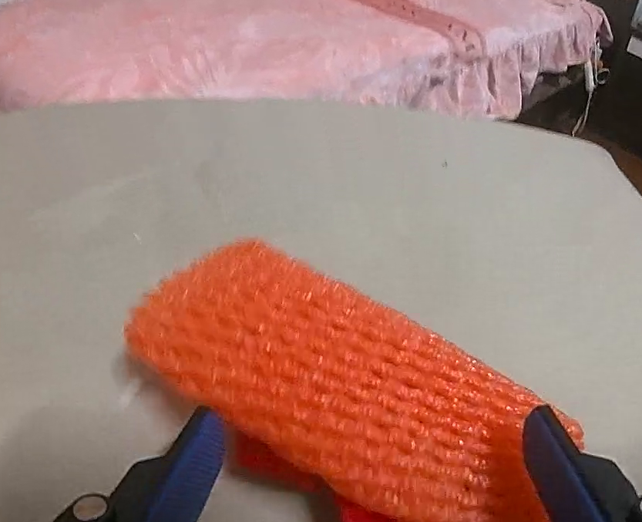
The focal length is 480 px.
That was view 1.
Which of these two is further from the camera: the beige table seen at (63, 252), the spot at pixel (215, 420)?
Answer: the beige table seen at (63, 252)
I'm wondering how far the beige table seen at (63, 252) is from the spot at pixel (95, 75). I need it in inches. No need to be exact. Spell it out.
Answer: fourteen inches
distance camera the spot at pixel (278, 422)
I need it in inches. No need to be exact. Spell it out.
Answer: five inches
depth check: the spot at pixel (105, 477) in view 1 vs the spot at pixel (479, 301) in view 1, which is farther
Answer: the spot at pixel (479, 301) in view 1
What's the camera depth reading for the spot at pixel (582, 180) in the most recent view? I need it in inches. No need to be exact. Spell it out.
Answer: eleven inches
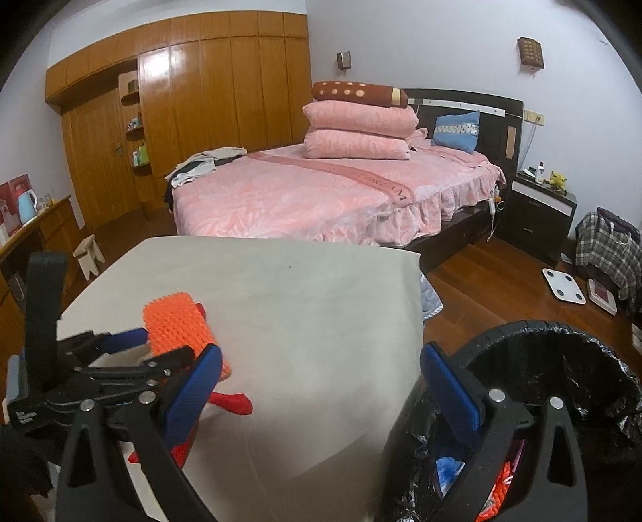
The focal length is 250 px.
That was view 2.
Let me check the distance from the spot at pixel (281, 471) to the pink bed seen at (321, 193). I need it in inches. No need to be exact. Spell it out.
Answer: thirty inches
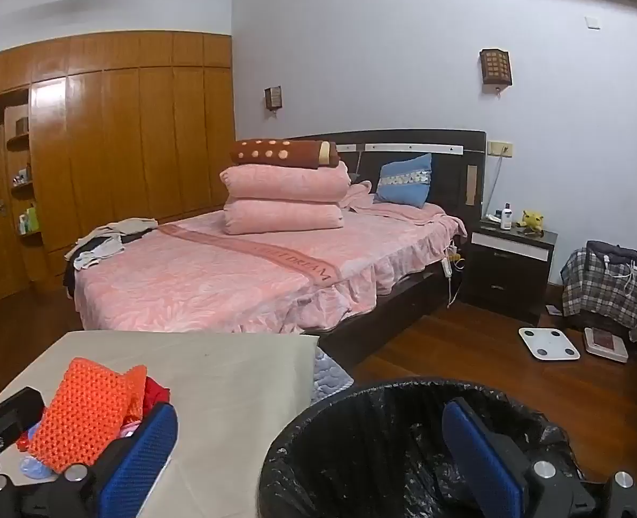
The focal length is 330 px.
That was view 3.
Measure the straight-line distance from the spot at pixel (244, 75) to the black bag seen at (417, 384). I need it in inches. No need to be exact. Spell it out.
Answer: one hundred fifty-two inches
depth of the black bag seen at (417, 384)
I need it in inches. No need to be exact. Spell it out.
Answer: sixteen inches
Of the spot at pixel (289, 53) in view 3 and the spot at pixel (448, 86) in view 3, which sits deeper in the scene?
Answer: the spot at pixel (289, 53) in view 3
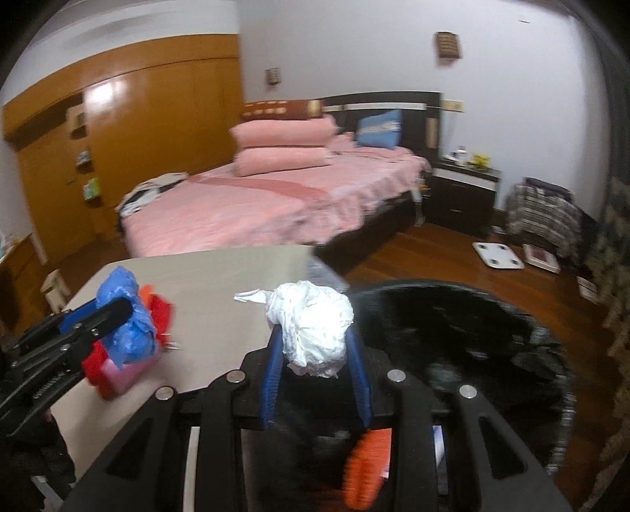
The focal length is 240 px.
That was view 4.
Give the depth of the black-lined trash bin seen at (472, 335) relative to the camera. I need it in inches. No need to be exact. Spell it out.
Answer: eleven inches
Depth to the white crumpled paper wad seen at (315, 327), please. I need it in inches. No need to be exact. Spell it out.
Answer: four inches
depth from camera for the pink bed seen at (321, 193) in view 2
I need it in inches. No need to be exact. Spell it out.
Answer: thirty inches
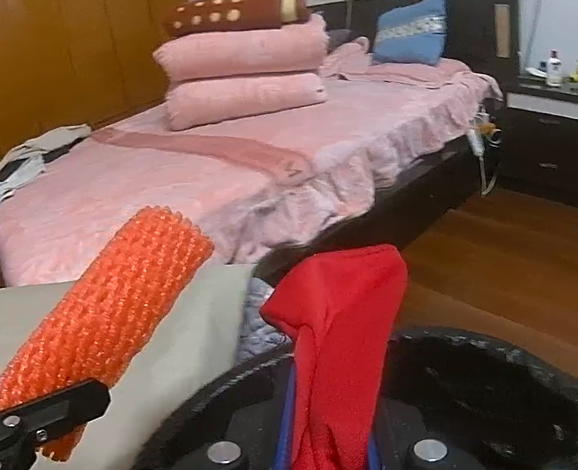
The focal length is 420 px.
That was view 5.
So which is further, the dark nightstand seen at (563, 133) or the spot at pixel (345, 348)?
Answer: the dark nightstand seen at (563, 133)
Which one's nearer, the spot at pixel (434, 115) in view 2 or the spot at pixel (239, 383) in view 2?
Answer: the spot at pixel (239, 383) in view 2
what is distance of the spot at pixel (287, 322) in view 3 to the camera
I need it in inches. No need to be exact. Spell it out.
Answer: thirty-nine inches
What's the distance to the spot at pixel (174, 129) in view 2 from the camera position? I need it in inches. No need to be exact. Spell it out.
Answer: eighty-five inches
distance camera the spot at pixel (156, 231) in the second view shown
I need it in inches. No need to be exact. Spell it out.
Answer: seventy-seven inches
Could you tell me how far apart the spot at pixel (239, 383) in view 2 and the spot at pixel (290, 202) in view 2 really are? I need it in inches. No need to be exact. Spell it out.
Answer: twenty-four inches
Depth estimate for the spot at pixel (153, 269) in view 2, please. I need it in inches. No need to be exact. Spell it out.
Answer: fourteen inches
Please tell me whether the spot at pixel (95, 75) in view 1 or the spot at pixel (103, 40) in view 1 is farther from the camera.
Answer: the spot at pixel (103, 40) in view 1
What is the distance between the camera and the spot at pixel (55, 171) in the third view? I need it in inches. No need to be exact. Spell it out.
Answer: eighty-nine inches
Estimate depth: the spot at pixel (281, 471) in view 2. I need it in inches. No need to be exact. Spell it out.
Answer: five inches
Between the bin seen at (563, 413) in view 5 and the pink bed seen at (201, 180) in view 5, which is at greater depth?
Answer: the pink bed
